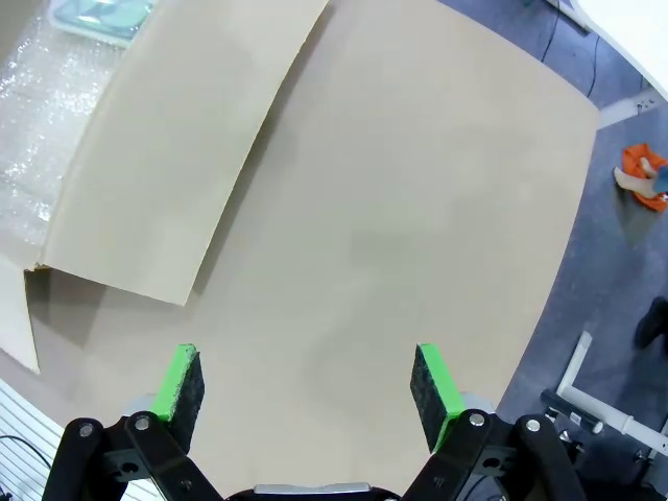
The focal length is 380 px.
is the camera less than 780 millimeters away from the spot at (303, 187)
yes

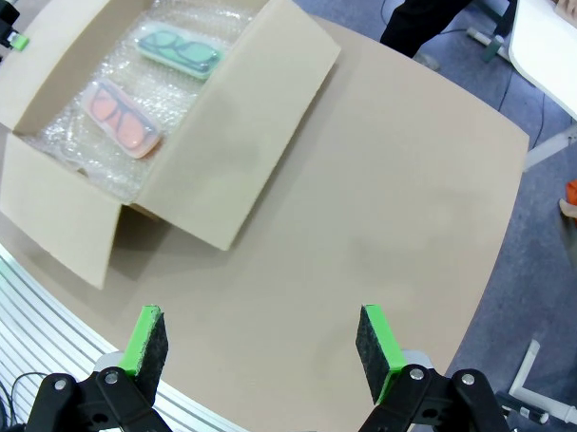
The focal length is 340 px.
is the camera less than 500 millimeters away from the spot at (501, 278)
no

